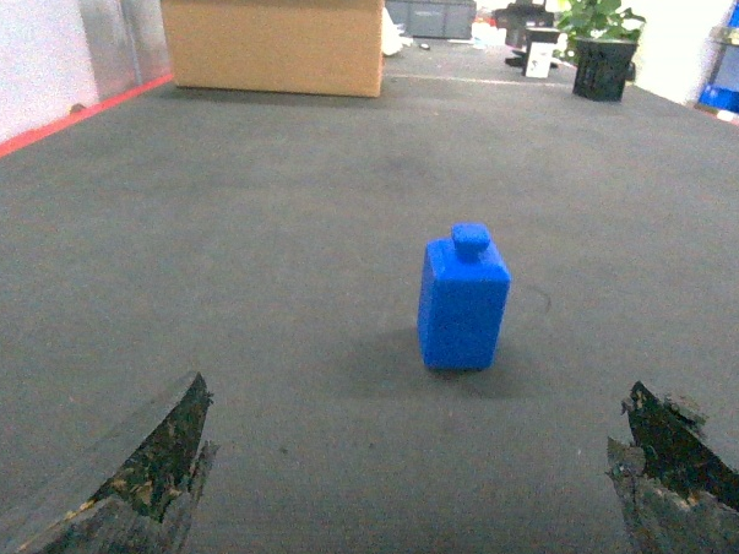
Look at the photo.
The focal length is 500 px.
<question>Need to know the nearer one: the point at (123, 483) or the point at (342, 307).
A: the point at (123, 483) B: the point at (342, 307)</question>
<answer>A</answer>
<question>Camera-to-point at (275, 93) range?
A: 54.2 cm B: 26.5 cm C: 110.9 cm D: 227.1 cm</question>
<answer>C</answer>
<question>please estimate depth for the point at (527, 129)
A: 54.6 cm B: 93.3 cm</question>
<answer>B</answer>
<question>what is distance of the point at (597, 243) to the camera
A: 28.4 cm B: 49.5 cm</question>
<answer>B</answer>
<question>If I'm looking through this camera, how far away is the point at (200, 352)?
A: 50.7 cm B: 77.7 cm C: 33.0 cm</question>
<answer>C</answer>
